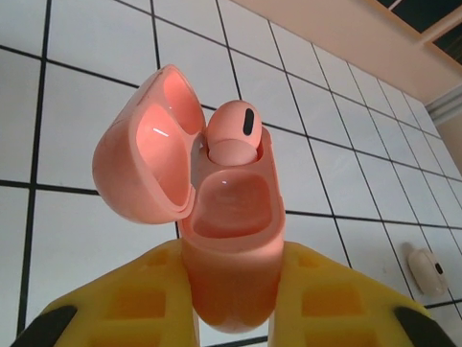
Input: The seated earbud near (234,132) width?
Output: 0.6 inches
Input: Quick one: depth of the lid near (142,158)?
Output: 2.6 inches
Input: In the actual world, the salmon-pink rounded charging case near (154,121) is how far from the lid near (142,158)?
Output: 0.7 inches
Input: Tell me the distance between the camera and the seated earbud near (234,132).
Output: 3.8 inches
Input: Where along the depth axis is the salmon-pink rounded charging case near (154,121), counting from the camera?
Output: 3.2 inches
